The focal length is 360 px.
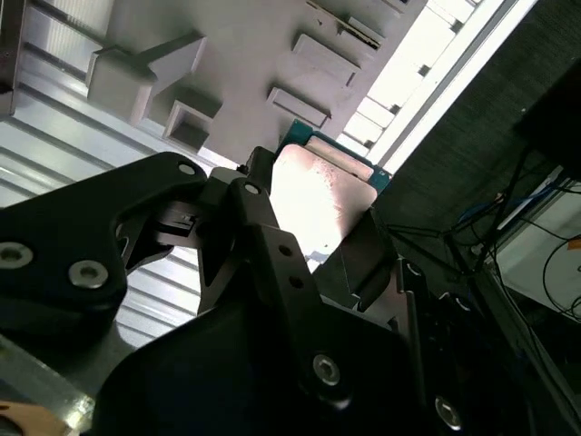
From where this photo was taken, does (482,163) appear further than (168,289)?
Yes

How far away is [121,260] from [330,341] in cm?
4.5

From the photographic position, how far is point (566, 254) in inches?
49.25

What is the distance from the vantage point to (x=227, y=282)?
0.09 meters

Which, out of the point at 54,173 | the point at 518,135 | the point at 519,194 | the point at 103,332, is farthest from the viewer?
the point at 519,194

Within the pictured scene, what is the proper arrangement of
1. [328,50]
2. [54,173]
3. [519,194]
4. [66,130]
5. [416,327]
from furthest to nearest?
[519,194], [54,173], [66,130], [328,50], [416,327]

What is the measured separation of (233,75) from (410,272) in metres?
0.26

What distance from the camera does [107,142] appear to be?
1.176 ft

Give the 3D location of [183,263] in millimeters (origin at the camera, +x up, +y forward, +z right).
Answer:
(-60, 441, -130)

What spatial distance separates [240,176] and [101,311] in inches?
2.87

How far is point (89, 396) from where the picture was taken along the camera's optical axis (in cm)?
5.7

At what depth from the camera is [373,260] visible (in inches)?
5.32

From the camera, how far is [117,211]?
0.268 ft

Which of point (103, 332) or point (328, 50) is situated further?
point (328, 50)

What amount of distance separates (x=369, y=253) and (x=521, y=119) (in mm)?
1266

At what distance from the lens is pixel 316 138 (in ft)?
0.45

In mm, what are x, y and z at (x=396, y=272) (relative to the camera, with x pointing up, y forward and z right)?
(-19, 120, 36)

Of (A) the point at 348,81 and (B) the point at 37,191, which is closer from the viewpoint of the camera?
(A) the point at 348,81

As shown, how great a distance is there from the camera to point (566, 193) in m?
1.11

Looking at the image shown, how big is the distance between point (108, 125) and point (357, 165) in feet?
0.98

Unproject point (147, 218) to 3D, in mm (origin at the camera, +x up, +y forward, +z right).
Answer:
(-1, 102, -40)

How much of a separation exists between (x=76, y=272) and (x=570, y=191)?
138.4 centimetres

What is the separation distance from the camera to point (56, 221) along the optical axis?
72 millimetres
